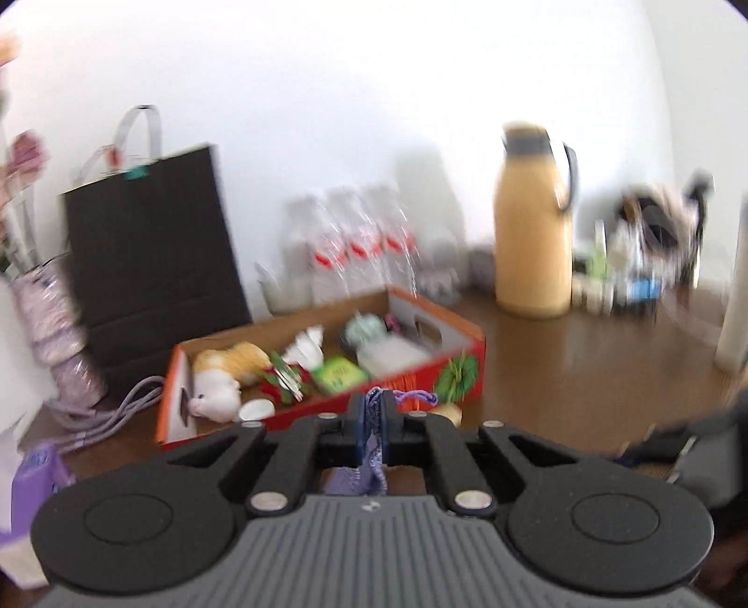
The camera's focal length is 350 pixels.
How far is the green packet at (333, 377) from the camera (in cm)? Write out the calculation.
Real size ≈ 5.4 cm
Edges: (317, 386), (357, 365)
Apparent size = √((357 - 317)² + (386 - 365)²) = 45 px
Depth = focal length × real size / apparent size = 350 × 5.4 / 45 = 42.0 cm
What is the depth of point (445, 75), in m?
0.571
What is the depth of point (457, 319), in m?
0.388
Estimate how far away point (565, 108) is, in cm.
69.3
